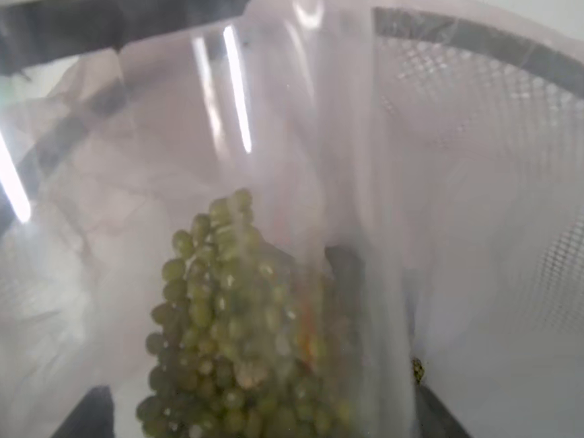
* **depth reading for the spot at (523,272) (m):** 0.200
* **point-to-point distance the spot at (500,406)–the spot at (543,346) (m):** 0.057
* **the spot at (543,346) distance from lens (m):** 0.209
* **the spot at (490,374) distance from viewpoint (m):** 0.257
